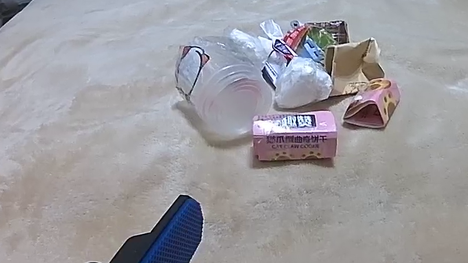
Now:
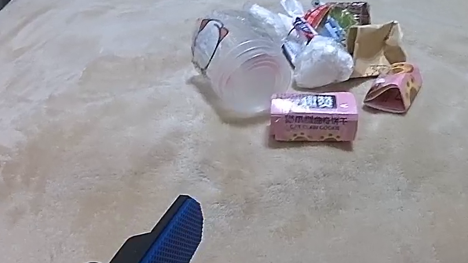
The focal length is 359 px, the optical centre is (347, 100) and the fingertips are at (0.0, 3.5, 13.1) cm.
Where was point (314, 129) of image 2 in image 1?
[296, 148]
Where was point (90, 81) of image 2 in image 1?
[79, 111]
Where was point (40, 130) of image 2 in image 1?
[34, 159]
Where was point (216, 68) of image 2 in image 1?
[199, 93]
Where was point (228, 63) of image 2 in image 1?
[210, 88]
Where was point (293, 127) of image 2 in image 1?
[275, 147]
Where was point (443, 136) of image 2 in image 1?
[423, 148]
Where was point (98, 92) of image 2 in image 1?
[87, 121]
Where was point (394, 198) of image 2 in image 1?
[376, 211]
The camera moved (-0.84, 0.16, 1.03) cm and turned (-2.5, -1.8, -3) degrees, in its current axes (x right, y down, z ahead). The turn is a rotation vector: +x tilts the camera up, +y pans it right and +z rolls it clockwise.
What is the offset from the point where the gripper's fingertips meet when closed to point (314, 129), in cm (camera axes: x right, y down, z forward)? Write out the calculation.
In image 1: (296, 148)
Lens distortion: small
Corrected for the turn = (296, 148) rotated by (2.5, 1.8, 3) degrees = (306, 130)
Disparity in x = 306 - 314 = -8 px, too small to triangulate
Estimated depth: about 26.2 cm
Right of the camera = (x - centre x) * depth / focal length = (314 - 347) * 26.2 / 359 = -2.4 cm
Down from the camera = (y - centre y) * depth / focal length = (129 - 100) * 26.2 / 359 = 2.1 cm
Offset = (right, down, depth) - fingertips = (-2.4, 2.1, 26.2) - (0.0, 3.5, 13.1) = (-2.4, -1.4, 13.1) cm
Between the fingers? no
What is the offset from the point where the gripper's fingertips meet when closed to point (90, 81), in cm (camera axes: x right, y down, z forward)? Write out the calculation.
In image 1: (79, 111)
Lens distortion: too large to triangulate
Estimated depth: about 25.8 cm
Right of the camera: about -22.8 cm
Down from the camera: about -1.7 cm
Offset = (right, down, depth) - fingertips = (-22.8, -1.7, 25.8) - (0.0, 3.5, 13.1) = (-22.8, -5.2, 12.7) cm
Between the fingers? no
